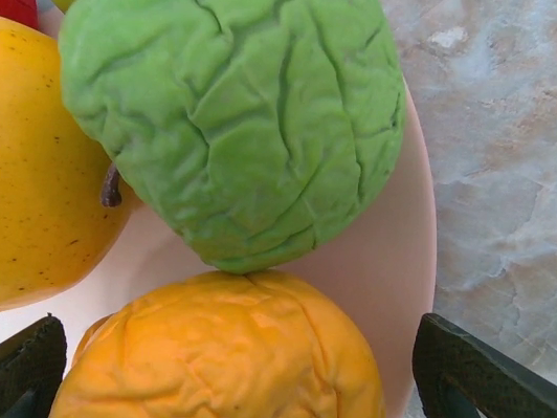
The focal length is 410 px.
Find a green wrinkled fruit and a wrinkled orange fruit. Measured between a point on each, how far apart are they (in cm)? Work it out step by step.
Green wrinkled fruit: pixel (236, 90), depth: about 5.9 cm
Wrinkled orange fruit: pixel (226, 364), depth: about 6.4 cm
Difference across the image: about 4.1 cm
Depth difference = 6.4 - 5.9 = 0.5 cm
Total distance = sqrt(difference across the image^2 + depth difference^2) = sqrt(4.1^2 + 0.5^2) = 4.1 cm
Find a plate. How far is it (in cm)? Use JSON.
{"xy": [393, 259], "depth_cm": 10.5}
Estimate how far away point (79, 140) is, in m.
0.093
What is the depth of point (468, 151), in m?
0.106
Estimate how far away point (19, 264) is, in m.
0.093
